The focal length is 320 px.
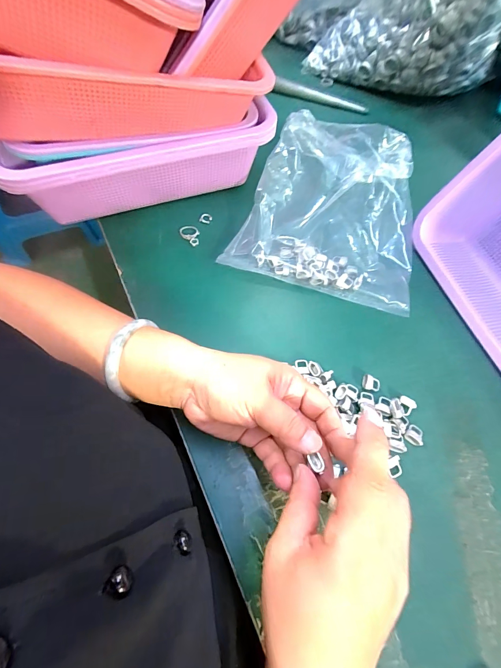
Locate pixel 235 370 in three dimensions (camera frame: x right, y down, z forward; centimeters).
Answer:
(-1.0, 2.6, 22.8)

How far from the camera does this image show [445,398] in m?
0.314

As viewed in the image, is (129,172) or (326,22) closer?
(129,172)

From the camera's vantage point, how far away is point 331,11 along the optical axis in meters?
0.632

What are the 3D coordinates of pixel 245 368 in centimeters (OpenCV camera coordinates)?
(-0.3, 2.5, 22.9)

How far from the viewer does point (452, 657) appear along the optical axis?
22.4cm

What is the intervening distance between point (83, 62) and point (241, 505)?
377 millimetres

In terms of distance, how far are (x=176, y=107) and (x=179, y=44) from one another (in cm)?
5.3

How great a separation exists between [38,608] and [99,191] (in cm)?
35.6

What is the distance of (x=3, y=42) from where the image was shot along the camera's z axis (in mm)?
244

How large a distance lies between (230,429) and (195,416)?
29mm

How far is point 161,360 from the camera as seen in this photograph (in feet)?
0.772

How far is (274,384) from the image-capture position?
0.770 ft

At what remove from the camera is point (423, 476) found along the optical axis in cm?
27.9

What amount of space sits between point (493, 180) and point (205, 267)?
338mm

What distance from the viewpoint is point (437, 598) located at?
0.239 meters

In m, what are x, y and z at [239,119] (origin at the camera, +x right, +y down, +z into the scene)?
(-0.012, -0.243, 0.363)

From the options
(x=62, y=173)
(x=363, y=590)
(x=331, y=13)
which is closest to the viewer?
(x=363, y=590)

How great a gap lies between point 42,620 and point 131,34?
1.160 feet

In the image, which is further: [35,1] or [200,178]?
[200,178]

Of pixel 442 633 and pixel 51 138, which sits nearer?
pixel 442 633

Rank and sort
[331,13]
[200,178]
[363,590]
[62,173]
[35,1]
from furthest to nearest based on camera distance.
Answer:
1. [331,13]
2. [200,178]
3. [62,173]
4. [35,1]
5. [363,590]

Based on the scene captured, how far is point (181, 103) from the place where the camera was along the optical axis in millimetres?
315
